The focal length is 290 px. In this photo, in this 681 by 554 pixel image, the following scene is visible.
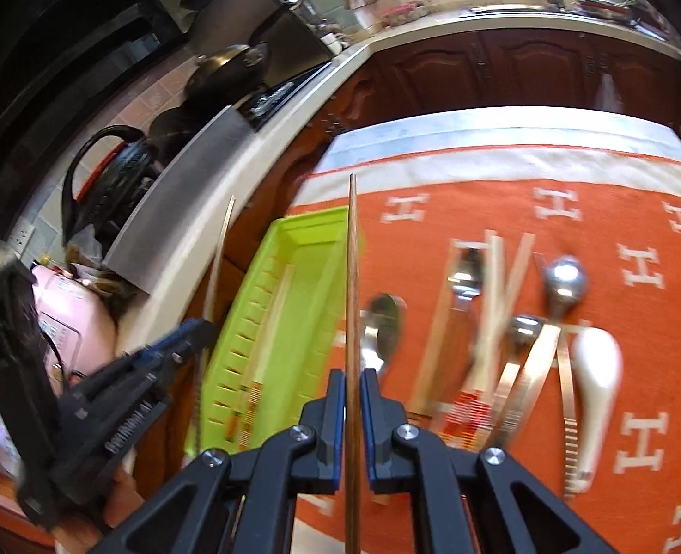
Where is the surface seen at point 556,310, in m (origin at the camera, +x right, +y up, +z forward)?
(0.164, -0.022, 0.168)

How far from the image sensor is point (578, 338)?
0.501 ft

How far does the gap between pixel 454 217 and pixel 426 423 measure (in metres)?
0.204

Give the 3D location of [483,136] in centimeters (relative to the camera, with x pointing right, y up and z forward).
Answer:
(19.8, 20.4, 32.7)

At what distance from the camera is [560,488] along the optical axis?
104 mm

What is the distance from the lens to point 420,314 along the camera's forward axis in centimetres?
23.8

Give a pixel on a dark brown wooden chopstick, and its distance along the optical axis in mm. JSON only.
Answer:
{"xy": [351, 285], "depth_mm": 148}

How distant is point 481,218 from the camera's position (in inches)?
10.15

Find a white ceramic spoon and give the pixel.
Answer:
[598, 368]

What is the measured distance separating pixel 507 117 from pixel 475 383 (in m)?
0.395

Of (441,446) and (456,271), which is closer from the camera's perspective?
(441,446)

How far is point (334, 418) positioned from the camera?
8.3 cm

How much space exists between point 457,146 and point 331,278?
261 mm

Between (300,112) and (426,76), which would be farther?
(426,76)

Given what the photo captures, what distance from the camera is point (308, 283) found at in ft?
1.074

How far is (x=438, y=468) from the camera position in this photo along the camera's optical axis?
57mm

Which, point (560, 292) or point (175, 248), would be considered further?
point (175, 248)

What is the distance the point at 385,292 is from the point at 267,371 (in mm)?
150

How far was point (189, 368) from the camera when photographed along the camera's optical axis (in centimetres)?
36.6
